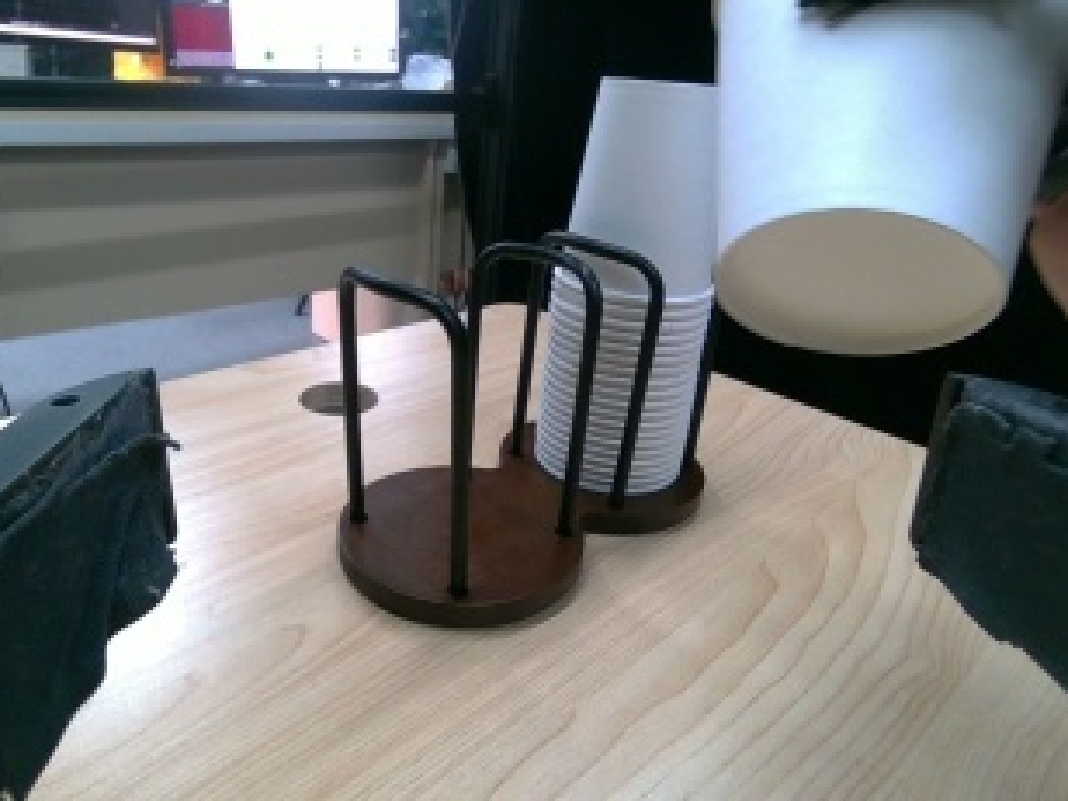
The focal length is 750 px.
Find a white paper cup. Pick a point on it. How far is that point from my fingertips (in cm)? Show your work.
Where the fingertips would meet: pixel (532, 428), depth ≈ 11.2 cm
White paper cup: pixel (646, 182), depth ≈ 31.5 cm
Ahead = object depth − fingertip depth = 31.5 − 11.2 = 20.3 cm
Right of the fingertips ≈ 6.7 cm
Down from the fingertips ≈ -9.1 cm
Straight-line distance = √(ahead² + right² + down²) = √(20.3² + 6.7² + (-9.1)²) = 23.2 cm
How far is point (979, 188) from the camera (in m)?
0.138
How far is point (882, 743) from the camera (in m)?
0.250
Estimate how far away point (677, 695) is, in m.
0.264
